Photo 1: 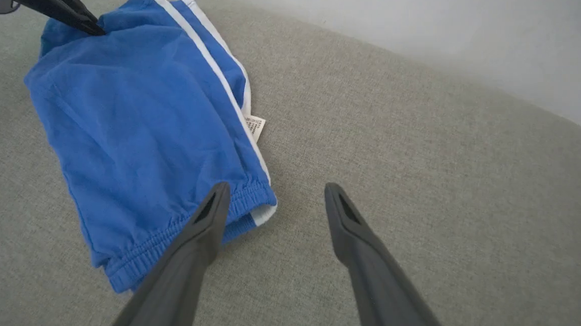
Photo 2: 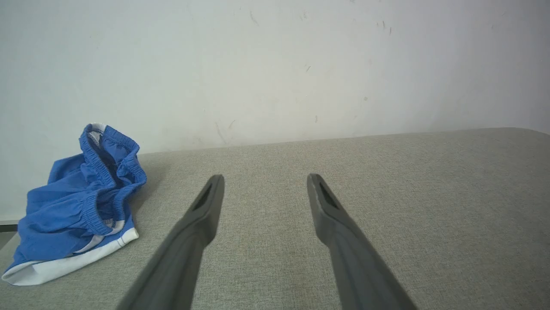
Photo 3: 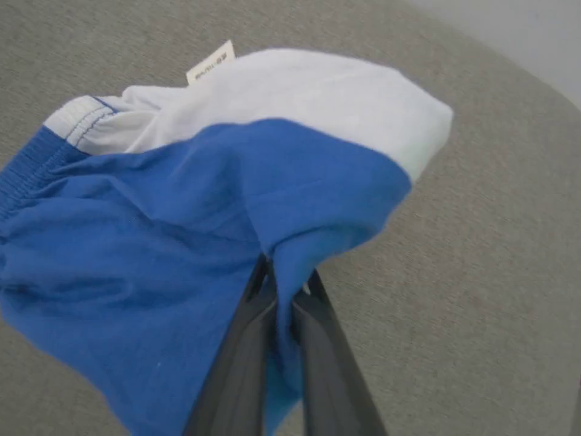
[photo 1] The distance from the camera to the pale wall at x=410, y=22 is 38 cm.
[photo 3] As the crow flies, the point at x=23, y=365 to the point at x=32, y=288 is 6 cm.
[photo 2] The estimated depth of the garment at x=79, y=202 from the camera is 25 cm.
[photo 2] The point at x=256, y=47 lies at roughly 46 cm from the camera.
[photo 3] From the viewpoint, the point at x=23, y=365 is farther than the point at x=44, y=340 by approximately 3 cm.
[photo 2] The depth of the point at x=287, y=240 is 24 cm.
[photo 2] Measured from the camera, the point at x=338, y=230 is 7 cm away.
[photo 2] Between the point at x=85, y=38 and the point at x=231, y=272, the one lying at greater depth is the point at x=85, y=38.
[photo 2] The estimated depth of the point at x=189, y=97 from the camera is 52 cm.
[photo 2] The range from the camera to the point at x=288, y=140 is 61 cm.
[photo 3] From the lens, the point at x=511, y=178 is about 25 cm away.
